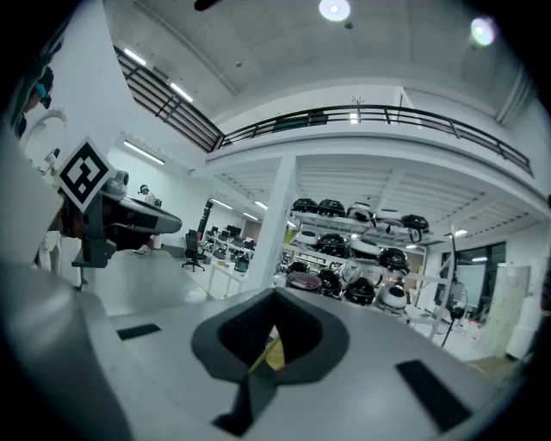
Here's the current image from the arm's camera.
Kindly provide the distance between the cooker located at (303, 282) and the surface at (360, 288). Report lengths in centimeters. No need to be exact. about 77 cm
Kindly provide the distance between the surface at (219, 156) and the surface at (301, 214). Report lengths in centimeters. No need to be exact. about 237 cm
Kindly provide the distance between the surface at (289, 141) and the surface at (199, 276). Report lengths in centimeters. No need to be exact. about 369 cm
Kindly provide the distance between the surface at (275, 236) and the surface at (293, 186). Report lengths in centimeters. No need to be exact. about 71 cm
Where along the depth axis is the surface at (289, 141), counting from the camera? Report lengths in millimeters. about 1761 mm
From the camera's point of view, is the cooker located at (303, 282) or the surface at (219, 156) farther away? the surface at (219, 156)
